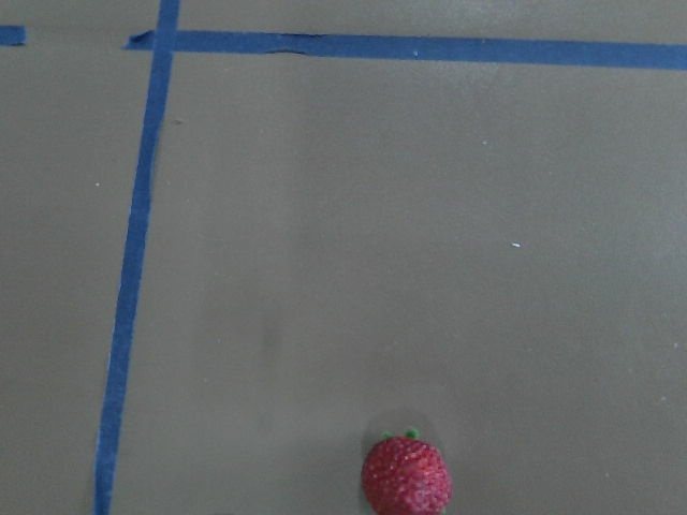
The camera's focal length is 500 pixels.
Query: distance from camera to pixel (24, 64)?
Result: Pixel (24, 64) sits about 236 mm away.
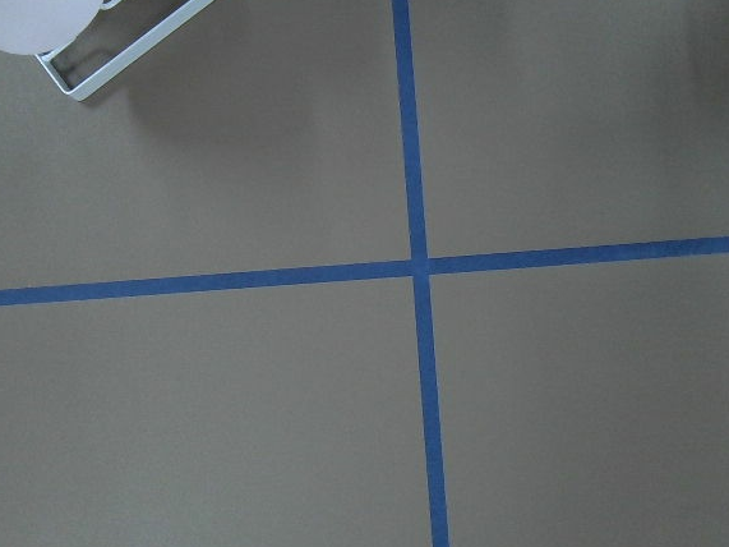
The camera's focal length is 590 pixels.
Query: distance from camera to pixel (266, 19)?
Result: Pixel (266, 19) sits about 364 mm away.
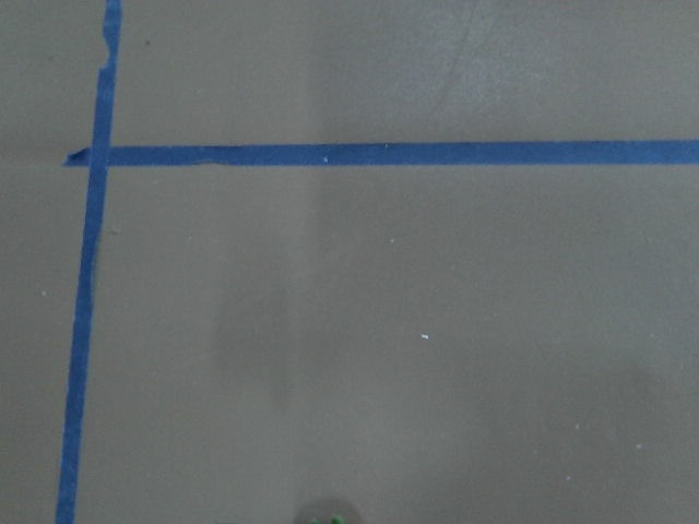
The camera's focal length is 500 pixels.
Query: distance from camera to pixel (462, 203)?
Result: Pixel (462, 203) sits about 217 mm away.
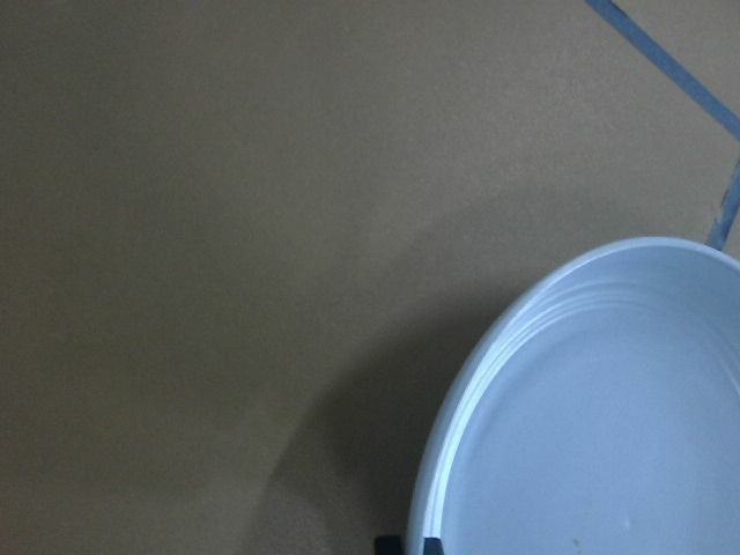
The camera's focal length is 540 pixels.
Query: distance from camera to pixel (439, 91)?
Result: Pixel (439, 91) sits about 200 mm away.
